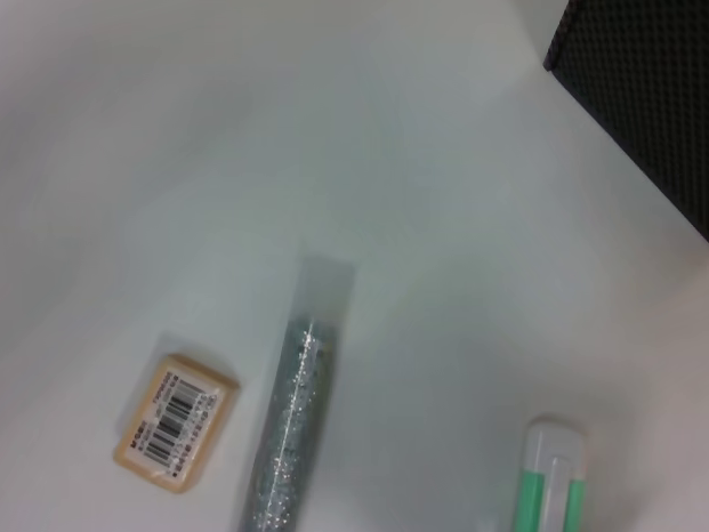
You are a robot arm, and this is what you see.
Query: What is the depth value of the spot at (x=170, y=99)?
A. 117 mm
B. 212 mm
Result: B
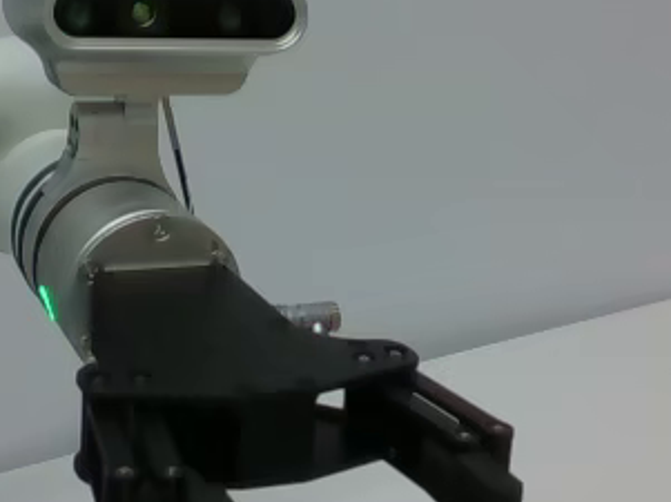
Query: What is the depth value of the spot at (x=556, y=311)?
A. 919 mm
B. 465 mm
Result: A
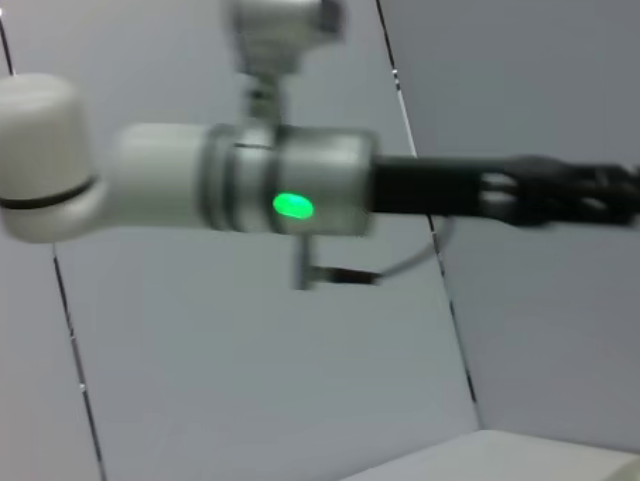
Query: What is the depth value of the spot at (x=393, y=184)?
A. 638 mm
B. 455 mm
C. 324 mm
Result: B
